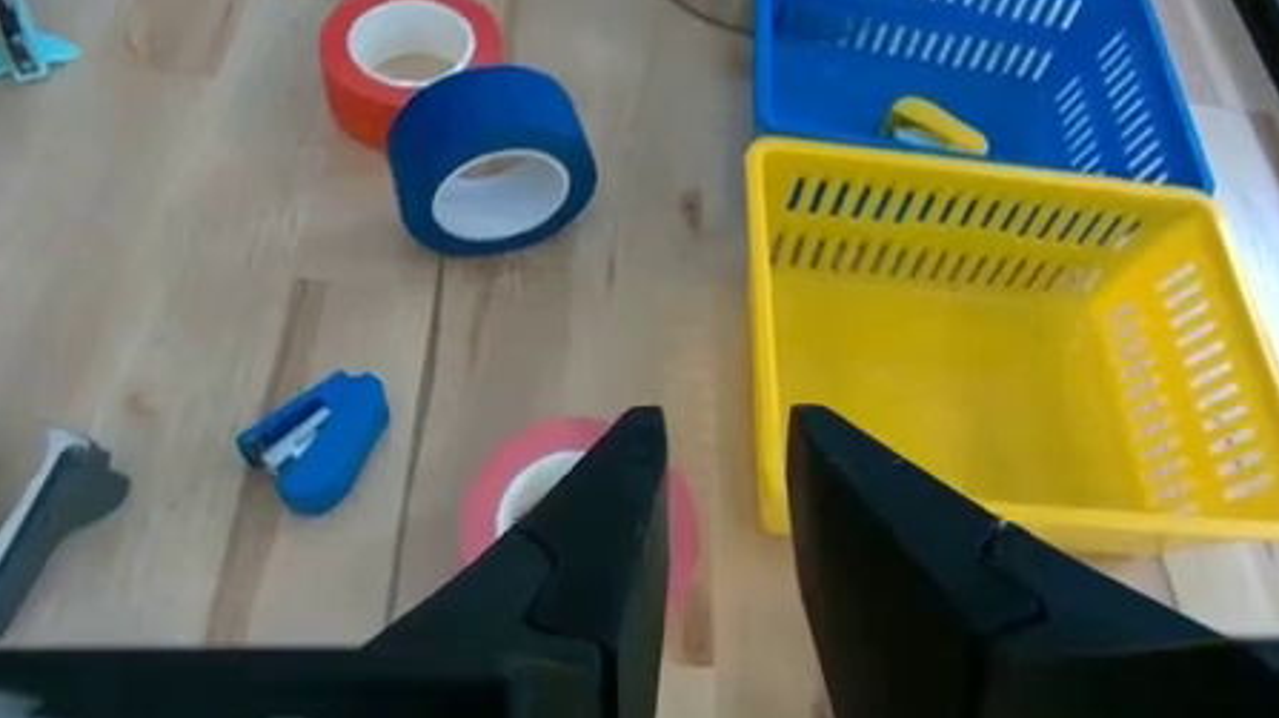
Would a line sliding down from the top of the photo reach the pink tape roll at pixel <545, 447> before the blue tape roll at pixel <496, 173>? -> no
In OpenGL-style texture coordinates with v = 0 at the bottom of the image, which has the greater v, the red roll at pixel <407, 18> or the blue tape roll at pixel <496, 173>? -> the red roll
